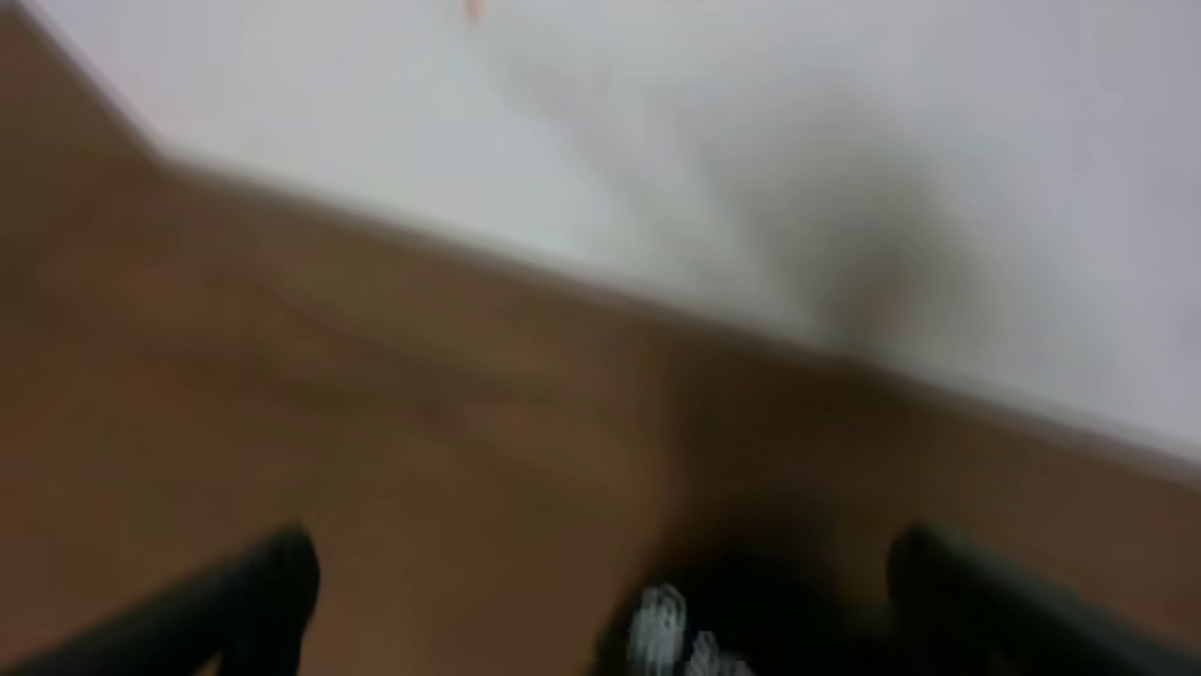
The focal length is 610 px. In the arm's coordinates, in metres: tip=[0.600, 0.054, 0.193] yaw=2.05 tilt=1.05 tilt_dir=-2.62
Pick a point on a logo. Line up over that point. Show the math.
Logo: at (668, 635)
Spot straight below the gripper: (634, 674)
Gap right in the picture ≈ 0.016 m
Gap up in the picture ≈ 0.015 m
Picture right, in the arm's axes = (cos(yaw), sin(yaw)) = (cos(2.05), sin(2.05)) = (-0.461, 0.887)
Picture up, in the arm's axes = (-sin(yaw), cos(yaw)) = (-0.887, -0.461)
Move = gap right * picture right + gap up * picture up = 0.016 * (-0.461, 0.887) + 0.015 * (-0.887, -0.461) = (-0.021, 0.007) m
Target = tip + move = (0.600, 0.054) + (-0.021, 0.007) = (0.579, 0.061) m
Distance to move = sqrt((-0.021)^2 + 0.007^2) = 0.022 m
Lined up before moving (within 0.02 m)? 0.022 >= 0.02, so no
